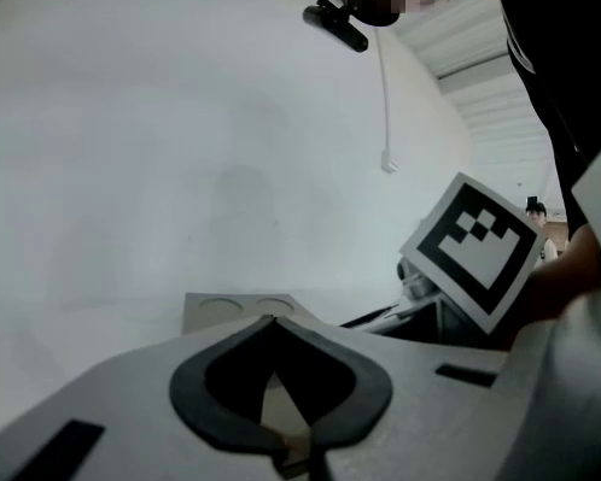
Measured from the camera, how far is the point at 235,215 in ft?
1.607

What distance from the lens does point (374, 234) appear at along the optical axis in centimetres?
79.5

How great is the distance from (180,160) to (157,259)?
0.910ft

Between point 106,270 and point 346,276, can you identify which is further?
point 346,276

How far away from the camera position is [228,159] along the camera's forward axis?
459 millimetres

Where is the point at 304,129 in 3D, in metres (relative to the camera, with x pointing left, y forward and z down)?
(-0.023, 0.568, -0.384)

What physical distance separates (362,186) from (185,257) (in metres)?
0.698

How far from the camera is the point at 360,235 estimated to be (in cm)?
74.7

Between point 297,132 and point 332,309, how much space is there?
58.6 centimetres

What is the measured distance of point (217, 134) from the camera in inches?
17.02

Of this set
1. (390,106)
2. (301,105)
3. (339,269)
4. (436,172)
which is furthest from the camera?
(436,172)

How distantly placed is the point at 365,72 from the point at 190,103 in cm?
86.1

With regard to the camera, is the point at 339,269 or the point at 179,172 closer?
the point at 179,172

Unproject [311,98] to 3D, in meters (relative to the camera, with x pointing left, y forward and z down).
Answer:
(-0.058, 0.568, -0.527)

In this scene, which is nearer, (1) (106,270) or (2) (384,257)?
(1) (106,270)

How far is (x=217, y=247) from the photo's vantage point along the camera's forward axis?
0.474 meters

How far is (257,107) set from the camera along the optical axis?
47.7 centimetres

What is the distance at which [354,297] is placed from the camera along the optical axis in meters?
0.745

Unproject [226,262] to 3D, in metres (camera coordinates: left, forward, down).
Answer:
(0.211, 0.490, 0.064)

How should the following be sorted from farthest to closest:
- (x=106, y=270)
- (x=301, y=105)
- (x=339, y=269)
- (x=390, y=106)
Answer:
1. (x=390, y=106)
2. (x=339, y=269)
3. (x=301, y=105)
4. (x=106, y=270)

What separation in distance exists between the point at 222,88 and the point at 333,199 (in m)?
0.529

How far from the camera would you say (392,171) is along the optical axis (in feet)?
2.600

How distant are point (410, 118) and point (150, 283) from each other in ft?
4.882
